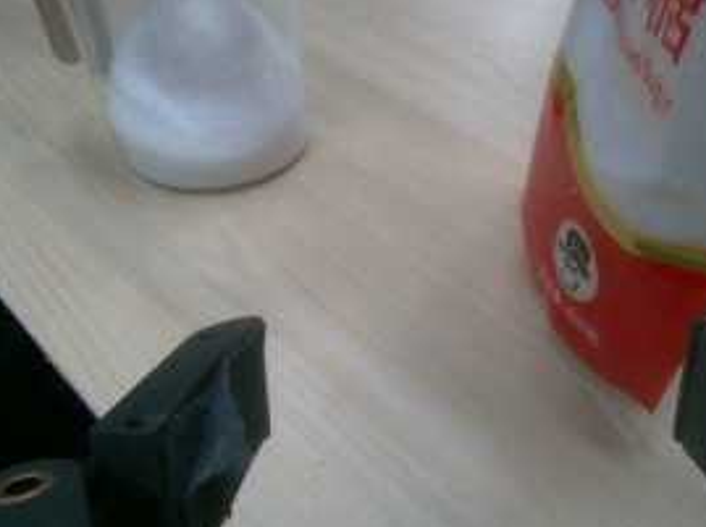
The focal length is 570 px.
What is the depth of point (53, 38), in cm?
23.6
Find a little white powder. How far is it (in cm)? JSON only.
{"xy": [206, 82], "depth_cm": 19.7}
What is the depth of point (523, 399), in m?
0.17
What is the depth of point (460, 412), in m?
0.17
